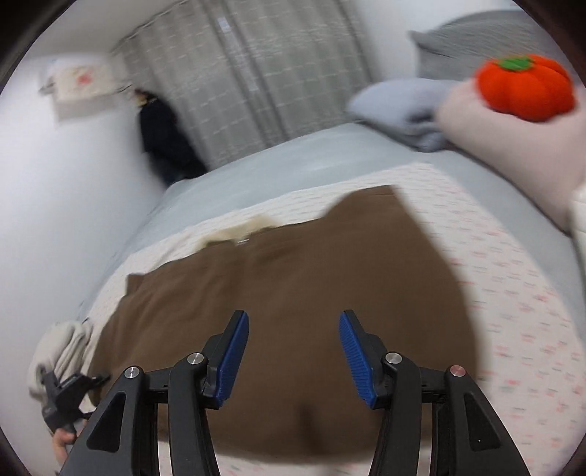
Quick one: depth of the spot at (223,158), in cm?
The depth is 213.6 centimeters.

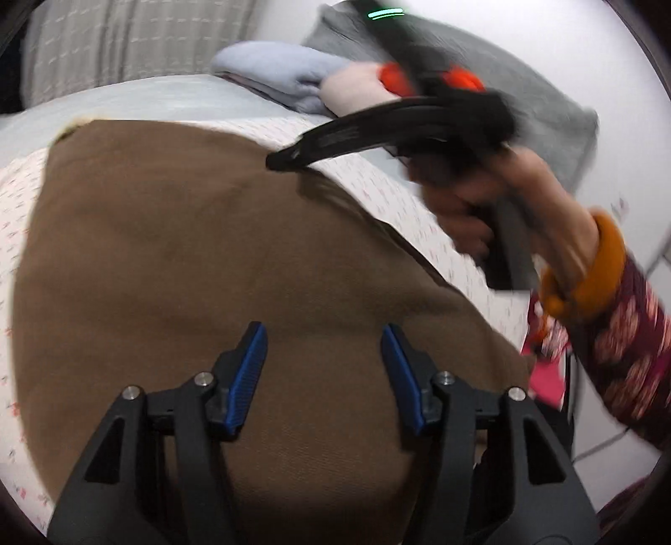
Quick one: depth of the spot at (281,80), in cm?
The depth is 76.7 centimeters.

